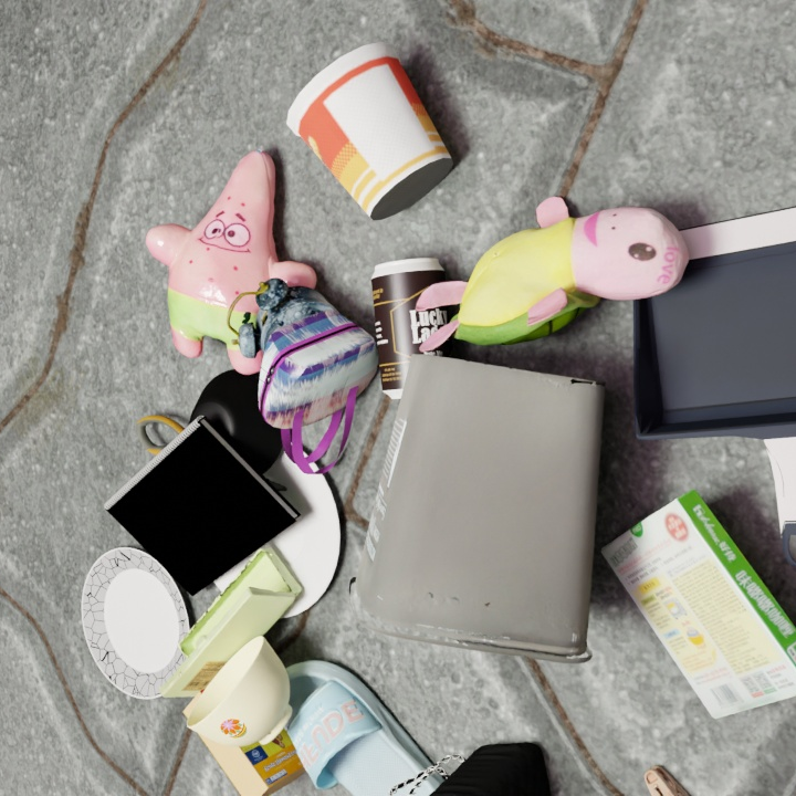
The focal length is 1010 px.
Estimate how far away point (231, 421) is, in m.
1.073
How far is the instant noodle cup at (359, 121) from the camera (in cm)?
96.2
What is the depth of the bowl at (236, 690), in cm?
105.5
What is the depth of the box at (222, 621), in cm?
113.0
